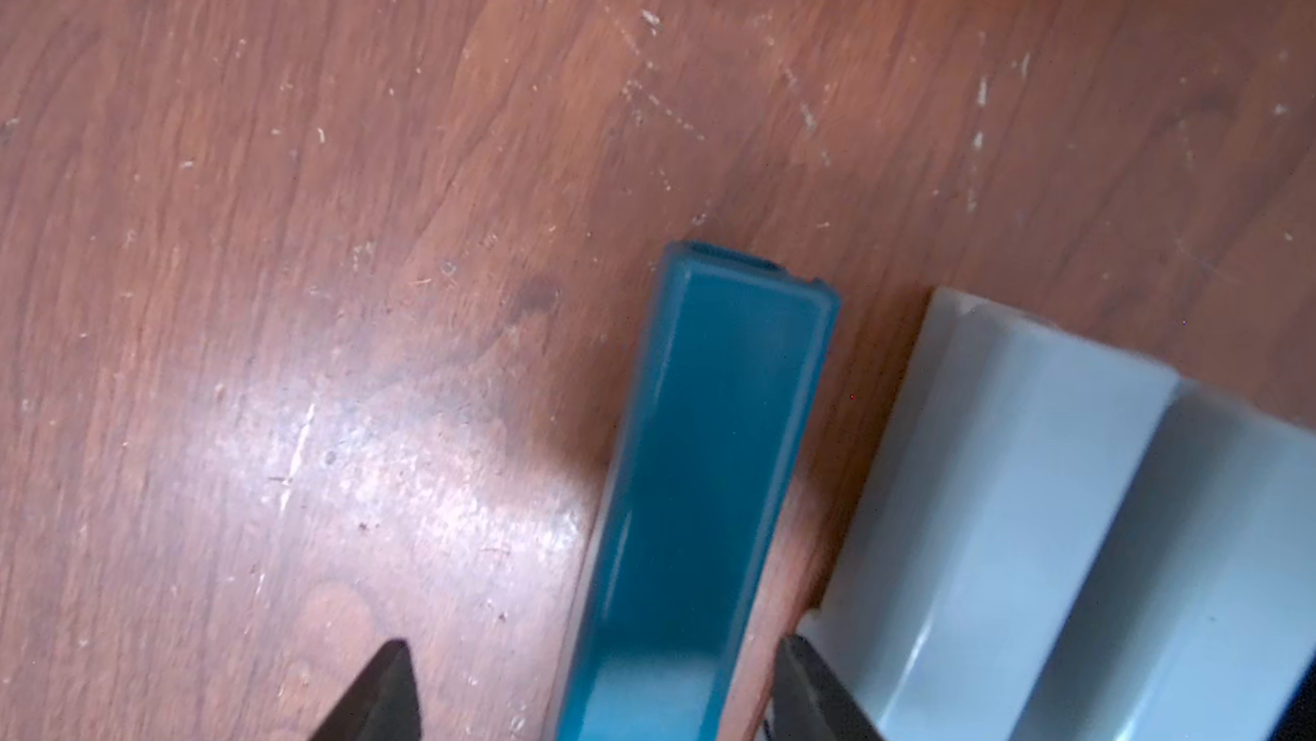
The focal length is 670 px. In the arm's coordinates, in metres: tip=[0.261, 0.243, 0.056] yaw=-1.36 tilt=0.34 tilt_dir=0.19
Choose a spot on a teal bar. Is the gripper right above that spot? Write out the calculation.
Teal bar: at (670, 540)
Going straight down, the gripper lands at: (610, 616)
Gap right in the picture ≈ 0.009 m
Gap up in the picture ≈ 0.013 m
Picture right, in the arm's axes = (cos(yaw), sin(yaw)) = (cos(-1.36), sin(-1.36)) = (0.209, -0.978)
Picture up, in the arm's axes = (-sin(yaw), cos(yaw)) = (0.978, 0.209)
Move = gap right × picture right + gap up × picture up = 0.009 × (0.209, -0.978) + 0.013 × (0.978, 0.209) = (0.015, -0.006) m
Goal = tip + move = (0.261, 0.243) + (0.015, -0.006) = (0.276, 0.237) m
Distance to move = √(0.015² + (-0.006)²) = 0.016 m
Lined up (within 0.02 m)? 0.016 < 0.02, so yes
